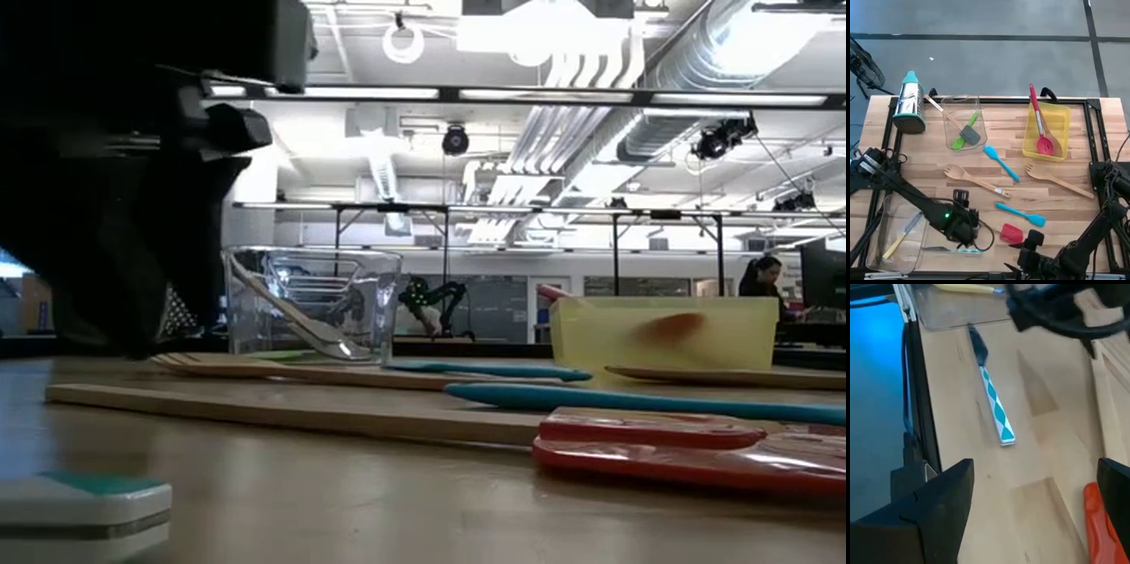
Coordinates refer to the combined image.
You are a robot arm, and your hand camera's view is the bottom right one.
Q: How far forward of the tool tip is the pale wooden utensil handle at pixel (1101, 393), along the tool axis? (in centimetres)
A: 18.6
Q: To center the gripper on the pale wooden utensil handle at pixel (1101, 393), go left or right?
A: right
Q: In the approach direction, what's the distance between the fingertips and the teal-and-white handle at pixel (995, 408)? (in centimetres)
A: 15.9
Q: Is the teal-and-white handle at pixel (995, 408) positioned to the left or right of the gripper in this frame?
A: left
